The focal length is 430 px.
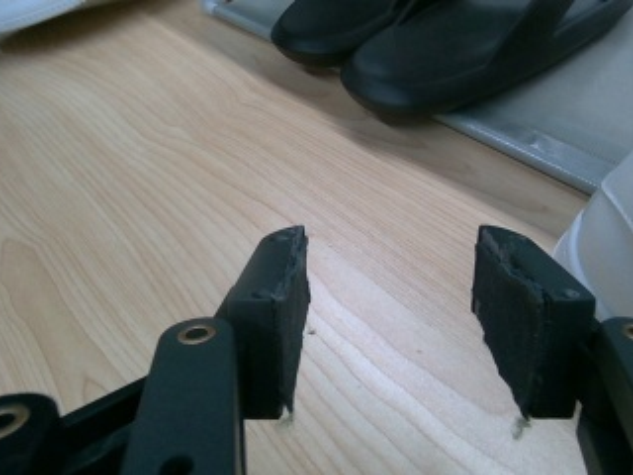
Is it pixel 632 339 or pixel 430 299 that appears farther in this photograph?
pixel 430 299

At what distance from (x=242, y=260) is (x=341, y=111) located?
0.439 ft

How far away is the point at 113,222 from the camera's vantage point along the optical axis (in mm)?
277

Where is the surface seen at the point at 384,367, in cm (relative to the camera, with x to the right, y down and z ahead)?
(3.0, 5.7, 18.8)

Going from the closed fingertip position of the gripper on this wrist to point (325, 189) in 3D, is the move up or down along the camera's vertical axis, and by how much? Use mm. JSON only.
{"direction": "up", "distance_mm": 36}

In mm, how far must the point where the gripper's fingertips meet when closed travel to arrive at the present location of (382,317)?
98

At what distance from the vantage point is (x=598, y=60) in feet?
0.94

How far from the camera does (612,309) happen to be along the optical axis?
13.8cm

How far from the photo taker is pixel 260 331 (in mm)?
74

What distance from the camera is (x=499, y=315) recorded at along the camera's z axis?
8.6 centimetres

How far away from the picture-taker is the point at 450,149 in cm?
26.3

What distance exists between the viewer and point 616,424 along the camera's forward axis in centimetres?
6.1

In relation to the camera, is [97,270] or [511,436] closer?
[511,436]

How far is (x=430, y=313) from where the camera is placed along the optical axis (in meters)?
0.20

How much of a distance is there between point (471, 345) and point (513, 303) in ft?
0.38

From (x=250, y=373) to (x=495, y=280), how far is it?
0.05 meters

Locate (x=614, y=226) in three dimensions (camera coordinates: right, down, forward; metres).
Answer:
(0.098, -0.004, 0.132)

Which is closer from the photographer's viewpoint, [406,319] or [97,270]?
[406,319]

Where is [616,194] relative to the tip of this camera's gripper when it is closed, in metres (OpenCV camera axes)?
(0.079, -0.020, 0.021)

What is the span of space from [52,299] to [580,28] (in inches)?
14.61

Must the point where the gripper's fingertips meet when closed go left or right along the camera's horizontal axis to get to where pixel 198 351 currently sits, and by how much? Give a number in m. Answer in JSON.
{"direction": "left", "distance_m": 0.037}

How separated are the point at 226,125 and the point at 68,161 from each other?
0.12 meters

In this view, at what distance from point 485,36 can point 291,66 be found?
0.507 ft

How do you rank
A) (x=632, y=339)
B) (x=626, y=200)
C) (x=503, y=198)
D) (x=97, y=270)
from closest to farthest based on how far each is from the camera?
(x=632, y=339) < (x=626, y=200) < (x=503, y=198) < (x=97, y=270)

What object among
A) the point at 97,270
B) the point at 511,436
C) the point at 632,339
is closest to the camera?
the point at 632,339

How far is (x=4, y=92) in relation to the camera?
1.337ft

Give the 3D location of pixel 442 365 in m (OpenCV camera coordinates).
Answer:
(0.055, 0.056, 0.183)
